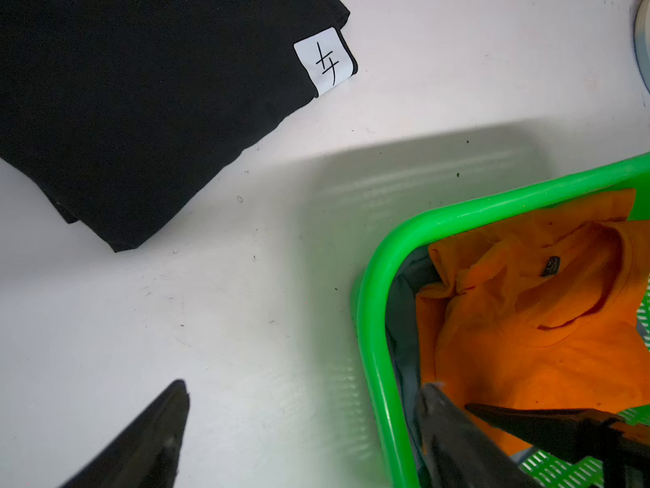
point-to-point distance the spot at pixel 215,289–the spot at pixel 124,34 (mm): 195
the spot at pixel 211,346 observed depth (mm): 212
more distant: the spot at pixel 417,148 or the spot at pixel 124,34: spot at pixel 417,148
